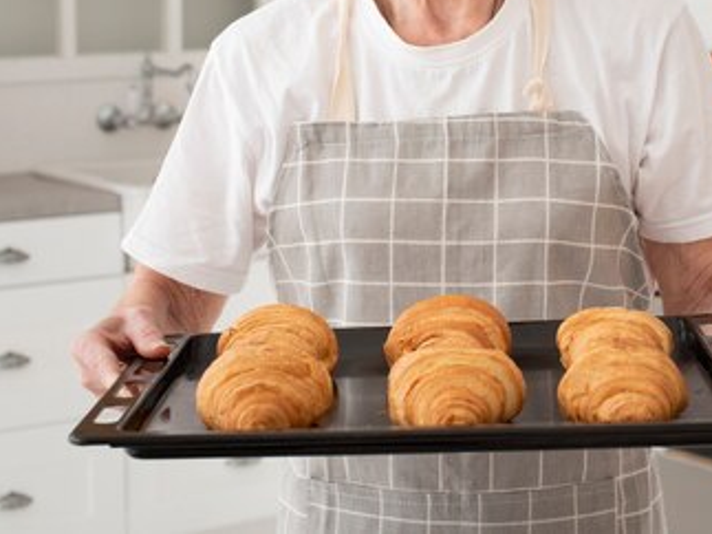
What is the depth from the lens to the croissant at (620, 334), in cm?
173.5
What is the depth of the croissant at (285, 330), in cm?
175.9
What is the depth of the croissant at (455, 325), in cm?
176.9
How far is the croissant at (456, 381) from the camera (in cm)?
160.0
